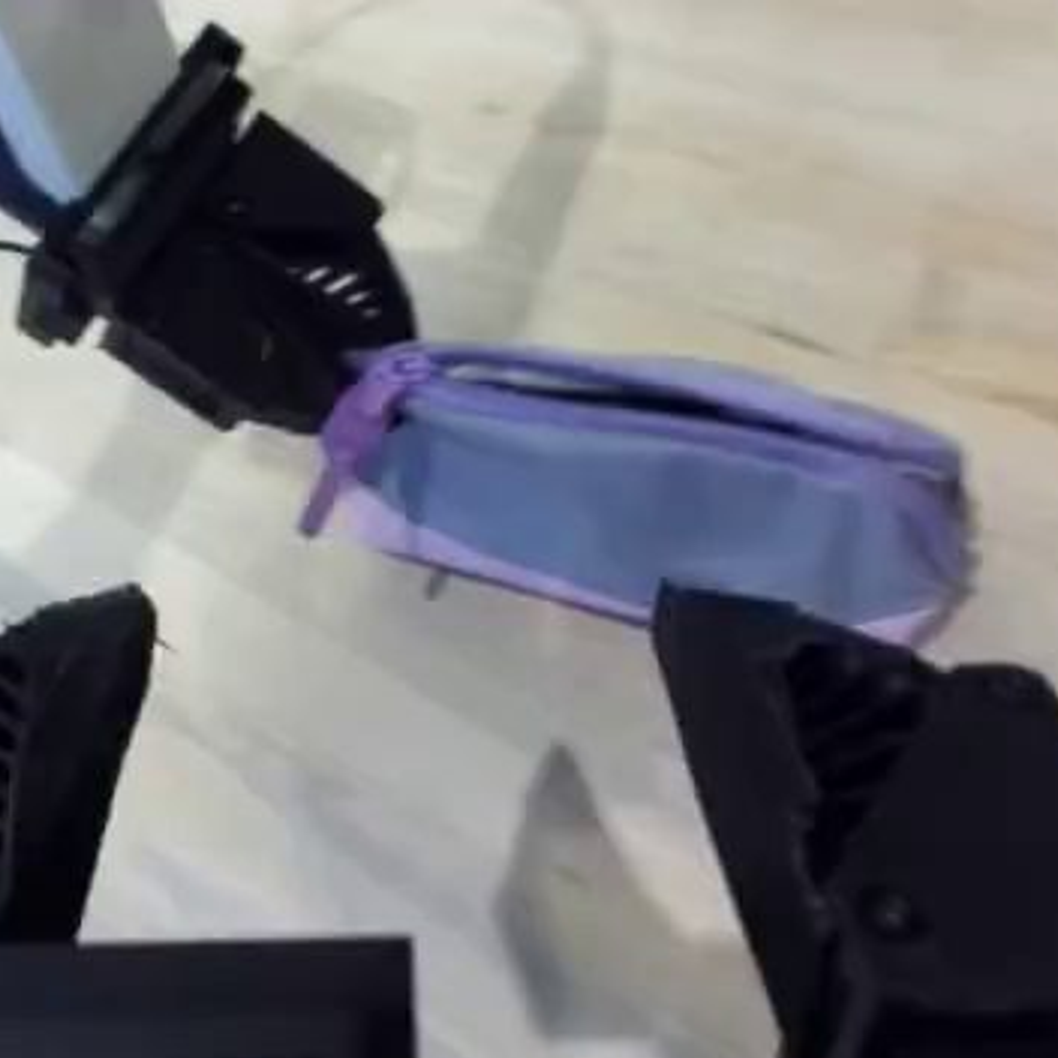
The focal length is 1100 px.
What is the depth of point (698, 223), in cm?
43.9
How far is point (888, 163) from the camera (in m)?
0.417
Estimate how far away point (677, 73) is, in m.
0.461
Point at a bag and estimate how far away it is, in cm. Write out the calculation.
Pixel: (566, 476)
Edges: (324, 463), (965, 514)
Size in the image = sqrt((965 - 324)^2 + (514 - 463)^2) = 643 px
Actual size ≈ 20.6 cm
Depth = focal length * actual size / size in the image = 1100 * 20.6 / 643 = 35.2 cm
